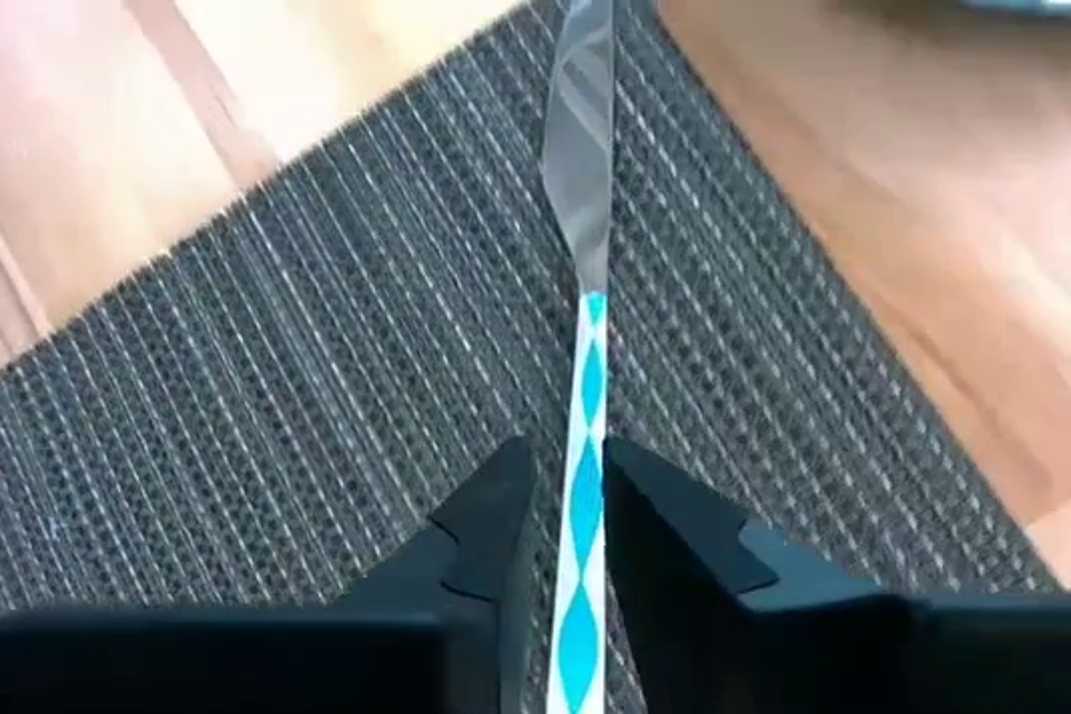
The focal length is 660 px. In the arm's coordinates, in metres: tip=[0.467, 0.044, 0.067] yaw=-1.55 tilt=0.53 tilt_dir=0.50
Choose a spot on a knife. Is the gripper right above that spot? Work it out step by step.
Knife: at (584, 382)
Where the gripper would land: (626, 456)
Error right in the picture ≈ -0.011 m
Error up in the picture ≈ 0.019 m
Picture right, in the arm's axes = (cos(yaw), sin(yaw)) = (cos(-1.55), sin(-1.55)) = (0.021, -1.000)
Picture up, in the arm's axes = (-sin(yaw), cos(yaw)) = (1.000, 0.021)
Move = error right · picture right + error up · picture up = -0.011 · (0.021, -1.000) + 0.019 · (1.000, 0.021) = (0.019, 0.011) m
Goal = tip + move = (0.467, 0.044) + (0.019, 0.011) = (0.486, 0.055) m
Distance to move = √(0.019² + 0.011²) = 0.022 m
Lined up (within 0.02 m)? 0.022 ≥ 0.02, so no
